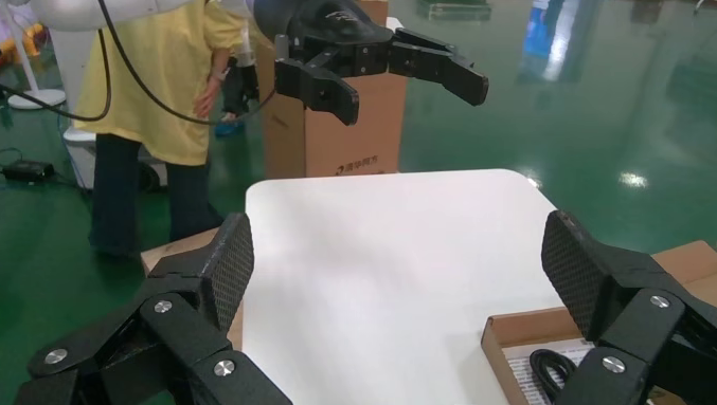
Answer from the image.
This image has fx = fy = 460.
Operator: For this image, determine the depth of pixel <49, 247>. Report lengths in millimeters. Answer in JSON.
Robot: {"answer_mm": 1839}
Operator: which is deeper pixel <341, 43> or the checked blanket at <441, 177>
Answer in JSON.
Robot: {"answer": null}
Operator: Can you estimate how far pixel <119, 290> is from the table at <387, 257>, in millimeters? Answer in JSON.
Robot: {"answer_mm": 1300}
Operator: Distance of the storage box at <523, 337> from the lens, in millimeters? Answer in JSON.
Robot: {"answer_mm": 545}
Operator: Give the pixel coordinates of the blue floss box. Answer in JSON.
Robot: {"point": null}
